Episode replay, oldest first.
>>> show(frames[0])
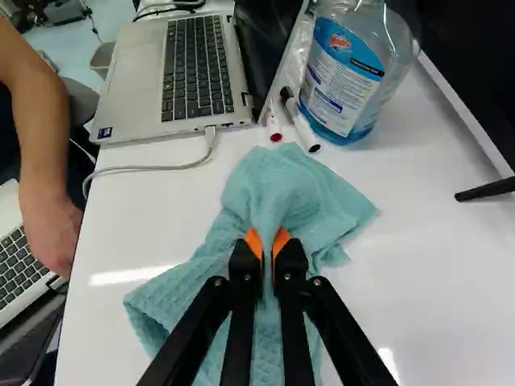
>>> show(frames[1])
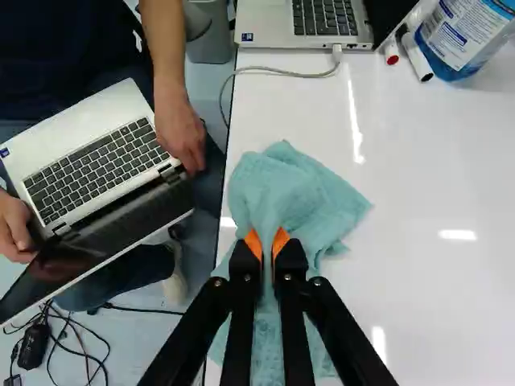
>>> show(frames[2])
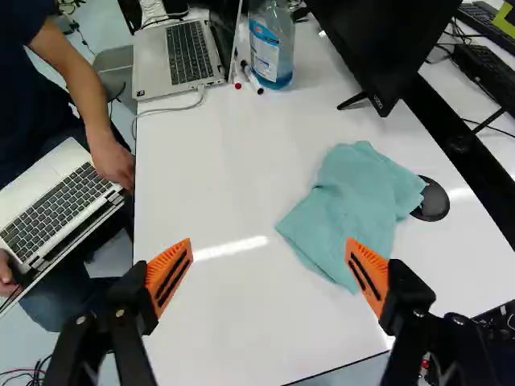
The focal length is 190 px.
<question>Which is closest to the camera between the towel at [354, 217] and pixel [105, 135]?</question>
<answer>The nearer one is the towel at [354, 217].</answer>
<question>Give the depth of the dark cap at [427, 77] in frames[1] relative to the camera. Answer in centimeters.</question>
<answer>That's 29 centimetres.</answer>
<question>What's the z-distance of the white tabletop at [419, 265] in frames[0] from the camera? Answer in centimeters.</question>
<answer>The depth is 20 centimetres.</answer>
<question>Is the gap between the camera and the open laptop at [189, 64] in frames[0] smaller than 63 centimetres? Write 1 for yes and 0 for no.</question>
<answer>1</answer>
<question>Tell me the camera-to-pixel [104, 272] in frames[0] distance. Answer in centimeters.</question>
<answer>It's about 20 centimetres away.</answer>
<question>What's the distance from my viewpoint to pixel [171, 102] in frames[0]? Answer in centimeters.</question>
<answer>28 centimetres, roughly.</answer>
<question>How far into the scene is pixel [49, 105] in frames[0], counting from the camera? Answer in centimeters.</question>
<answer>I'd estimate 33 centimetres.</answer>
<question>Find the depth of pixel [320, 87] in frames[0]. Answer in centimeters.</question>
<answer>Estimated at 22 centimetres.</answer>
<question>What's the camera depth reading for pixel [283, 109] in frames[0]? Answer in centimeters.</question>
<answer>About 29 centimetres.</answer>
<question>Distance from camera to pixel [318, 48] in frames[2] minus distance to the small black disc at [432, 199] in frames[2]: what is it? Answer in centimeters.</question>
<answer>19 centimetres more distance.</answer>
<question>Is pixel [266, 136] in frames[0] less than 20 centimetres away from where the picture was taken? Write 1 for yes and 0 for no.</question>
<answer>0</answer>
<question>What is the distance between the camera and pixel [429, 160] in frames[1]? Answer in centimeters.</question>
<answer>Around 25 centimetres.</answer>
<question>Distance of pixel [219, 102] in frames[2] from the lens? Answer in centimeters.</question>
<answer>Its depth is about 45 centimetres.</answer>
